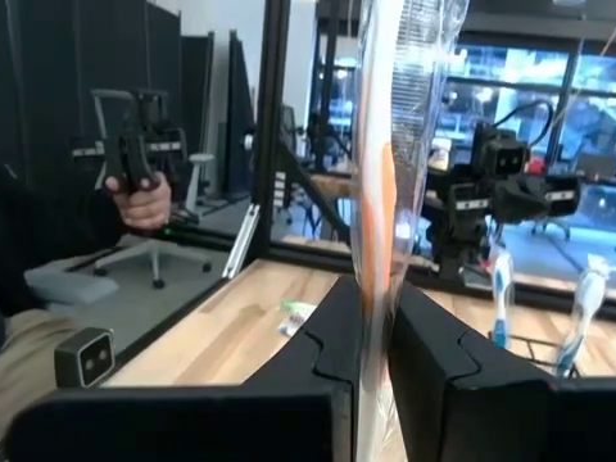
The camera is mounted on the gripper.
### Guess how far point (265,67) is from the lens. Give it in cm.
Point (265,67) sits about 72.8 centimetres away.

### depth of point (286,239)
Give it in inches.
Roughly 36.9 inches from the viewpoint.

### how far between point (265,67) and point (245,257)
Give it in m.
Estimated: 0.344 metres.

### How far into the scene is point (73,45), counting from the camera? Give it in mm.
2565 millimetres from the camera.

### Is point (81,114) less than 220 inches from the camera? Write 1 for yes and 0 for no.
1

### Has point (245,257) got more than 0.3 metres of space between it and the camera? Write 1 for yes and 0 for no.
1

